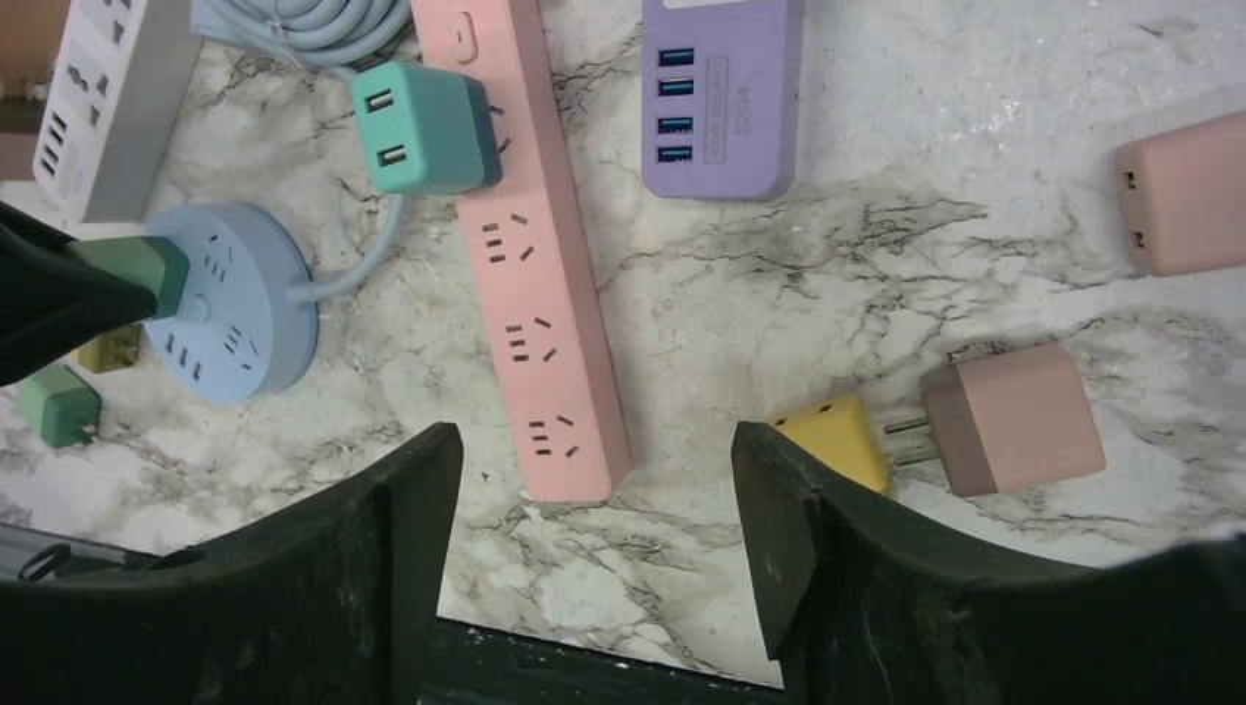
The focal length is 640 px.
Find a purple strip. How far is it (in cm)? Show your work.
Location: (720, 88)
Edge pixels: (642, 99), (795, 99)
Span in pixels = 795 − 642 = 153 px
True span ≈ 5.1 cm
Depth = focal length × true span ÷ span in pixels = 640 × 5.1 ÷ 153 = 21.3 cm
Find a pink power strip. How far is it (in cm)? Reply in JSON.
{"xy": [529, 265], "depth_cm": 25.5}
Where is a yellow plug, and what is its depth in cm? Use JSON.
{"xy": [838, 441], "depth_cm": 22.6}
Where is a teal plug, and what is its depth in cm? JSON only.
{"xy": [423, 125], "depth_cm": 21.0}
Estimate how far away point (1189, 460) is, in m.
0.208
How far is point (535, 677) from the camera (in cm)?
34.6
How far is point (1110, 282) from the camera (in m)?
0.205
